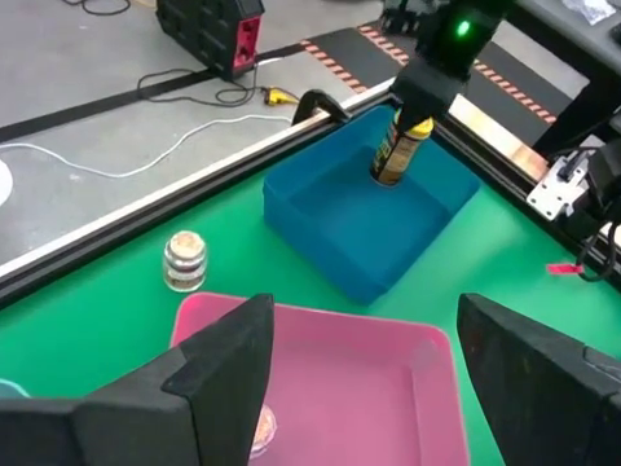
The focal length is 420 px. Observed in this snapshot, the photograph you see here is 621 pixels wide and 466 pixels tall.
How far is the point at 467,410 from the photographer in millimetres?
435

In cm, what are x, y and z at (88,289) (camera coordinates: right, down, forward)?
(-21.2, 5.4, 40.8)

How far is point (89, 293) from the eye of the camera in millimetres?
406

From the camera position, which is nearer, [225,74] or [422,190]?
[422,190]

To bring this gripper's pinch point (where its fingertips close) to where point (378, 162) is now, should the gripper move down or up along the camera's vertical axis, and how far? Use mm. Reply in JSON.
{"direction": "up", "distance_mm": 118}

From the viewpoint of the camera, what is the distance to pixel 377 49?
258.7 centimetres

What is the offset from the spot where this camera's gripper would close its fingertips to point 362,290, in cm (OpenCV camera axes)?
(4.2, 4.2, 34.1)

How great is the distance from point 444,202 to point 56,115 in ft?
5.234

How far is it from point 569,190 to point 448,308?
36.7cm

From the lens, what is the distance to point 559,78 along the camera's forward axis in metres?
2.955

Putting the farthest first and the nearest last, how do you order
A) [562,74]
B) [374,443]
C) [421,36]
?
1. [562,74]
2. [421,36]
3. [374,443]

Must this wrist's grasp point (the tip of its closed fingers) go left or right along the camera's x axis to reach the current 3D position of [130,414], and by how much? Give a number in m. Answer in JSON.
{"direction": "left", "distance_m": 0.035}

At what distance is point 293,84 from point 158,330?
193.3cm

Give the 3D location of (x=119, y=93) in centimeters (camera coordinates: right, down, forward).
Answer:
(-79.4, -58.0, 178.2)

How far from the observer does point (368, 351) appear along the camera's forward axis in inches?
16.96

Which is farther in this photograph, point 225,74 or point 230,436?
point 225,74

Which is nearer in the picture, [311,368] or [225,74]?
[311,368]

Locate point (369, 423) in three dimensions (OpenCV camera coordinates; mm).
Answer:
(57, 185, 401)

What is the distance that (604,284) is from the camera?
0.611 meters

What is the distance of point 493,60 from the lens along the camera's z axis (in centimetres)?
292.7

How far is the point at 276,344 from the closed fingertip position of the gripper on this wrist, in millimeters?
326

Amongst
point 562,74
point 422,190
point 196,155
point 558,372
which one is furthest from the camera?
point 562,74

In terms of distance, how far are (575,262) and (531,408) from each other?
0.663 metres

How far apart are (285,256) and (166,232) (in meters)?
0.134

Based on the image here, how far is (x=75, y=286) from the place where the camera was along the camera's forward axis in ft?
1.332

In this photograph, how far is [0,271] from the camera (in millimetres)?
389

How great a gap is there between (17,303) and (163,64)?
1843 millimetres
